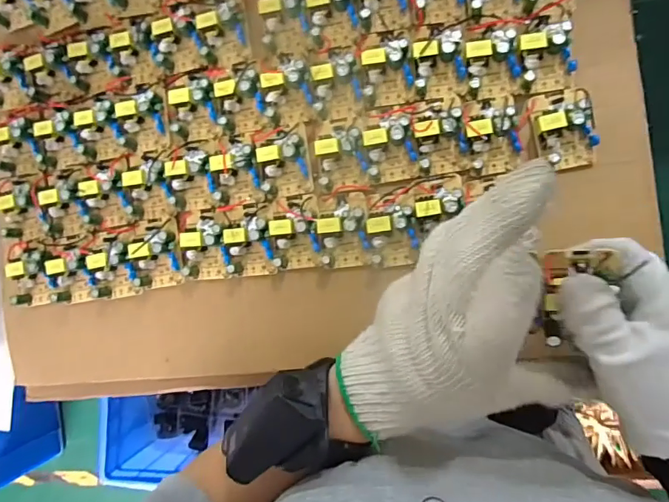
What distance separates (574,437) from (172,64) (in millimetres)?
447

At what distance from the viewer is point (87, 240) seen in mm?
371

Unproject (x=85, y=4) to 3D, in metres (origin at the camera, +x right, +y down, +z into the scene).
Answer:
(-0.195, -0.193, 0.372)

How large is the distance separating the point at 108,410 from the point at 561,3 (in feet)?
3.711

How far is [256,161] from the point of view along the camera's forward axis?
0.339 metres

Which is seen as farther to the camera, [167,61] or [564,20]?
[167,61]

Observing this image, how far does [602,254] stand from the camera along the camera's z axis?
23.1 cm

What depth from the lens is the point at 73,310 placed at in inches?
14.72

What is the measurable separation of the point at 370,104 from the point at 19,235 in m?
0.293

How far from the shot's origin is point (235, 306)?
1.163 ft

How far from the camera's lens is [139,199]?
361mm

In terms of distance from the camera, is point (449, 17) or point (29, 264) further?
point (29, 264)

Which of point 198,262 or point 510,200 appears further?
point 198,262

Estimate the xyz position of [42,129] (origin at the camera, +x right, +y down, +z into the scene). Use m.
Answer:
(-0.225, -0.093, 0.366)

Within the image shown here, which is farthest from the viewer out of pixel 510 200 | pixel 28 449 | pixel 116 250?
pixel 28 449

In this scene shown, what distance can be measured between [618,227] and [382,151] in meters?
0.172

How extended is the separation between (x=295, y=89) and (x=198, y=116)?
7.7cm

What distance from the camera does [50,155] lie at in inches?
14.71

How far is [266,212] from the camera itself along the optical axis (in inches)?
13.59

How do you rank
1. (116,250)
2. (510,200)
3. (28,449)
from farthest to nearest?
(28,449) → (116,250) → (510,200)

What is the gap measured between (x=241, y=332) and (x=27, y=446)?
119.5 centimetres

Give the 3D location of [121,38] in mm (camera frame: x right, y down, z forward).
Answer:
(-159, -158, 354)

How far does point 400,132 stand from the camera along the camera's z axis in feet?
1.058
